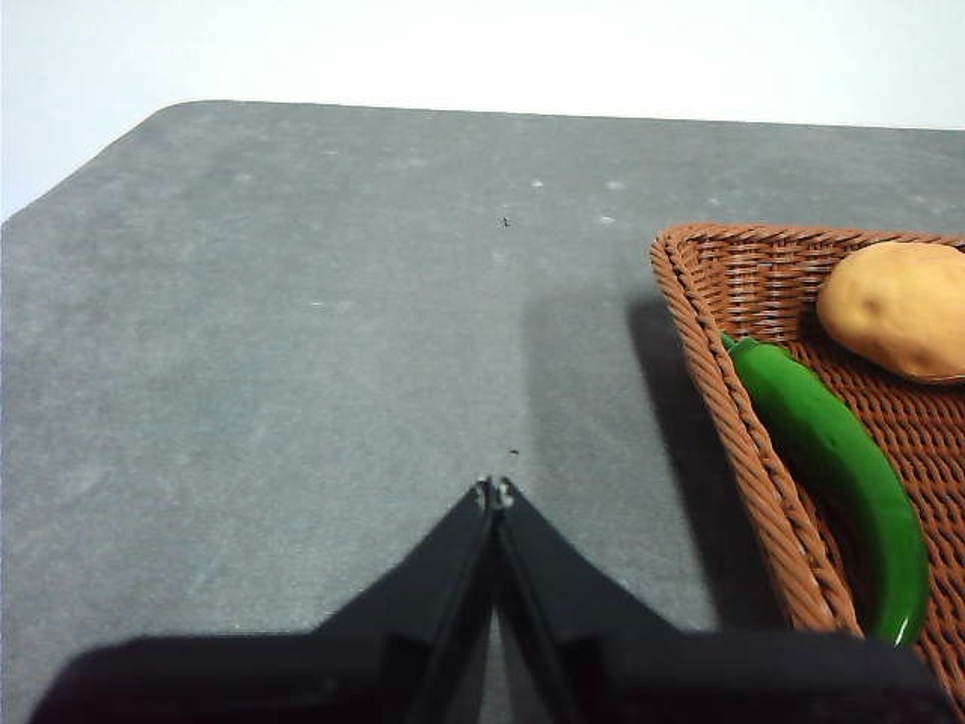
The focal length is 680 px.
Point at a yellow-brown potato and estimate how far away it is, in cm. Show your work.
Location: (893, 297)
Edge pixels: (891, 242), (891, 370)
Span in the image = 370 - 242 = 128 px
Real span ~ 6.1 cm
Depth = focal length * real span / span in the image = 680 * 6.1 / 128 = 32.4 cm
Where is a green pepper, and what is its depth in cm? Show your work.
Location: (819, 436)
Edge pixels: (778, 347), (920, 628)
Span in the image = sqrt((920 - 778)**2 + (628 - 347)**2) = 315 px
Real span ~ 12.4 cm
Depth = focal length * real span / span in the image = 680 * 12.4 / 315 = 26.8 cm
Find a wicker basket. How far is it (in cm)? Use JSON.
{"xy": [739, 279], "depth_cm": 36.7}
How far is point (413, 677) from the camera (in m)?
0.065
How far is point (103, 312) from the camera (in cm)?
38.0
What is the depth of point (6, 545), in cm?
25.3
